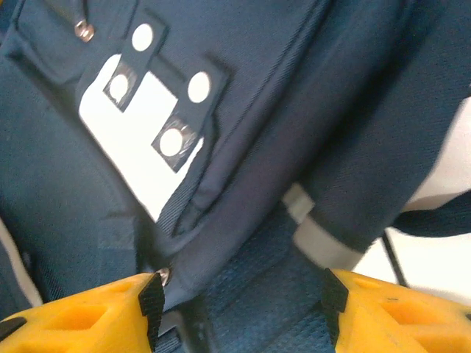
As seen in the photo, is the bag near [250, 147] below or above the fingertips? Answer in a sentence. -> In the photo, the bag near [250, 147] is above the fingertips.
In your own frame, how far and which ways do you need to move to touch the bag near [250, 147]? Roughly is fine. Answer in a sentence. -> Move 0 centimeters right, 2 centimeters up and 6 centimeters forward.
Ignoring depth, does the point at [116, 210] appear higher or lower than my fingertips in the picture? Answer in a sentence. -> In the picture, the point at [116, 210] appears higher than the fingertips.
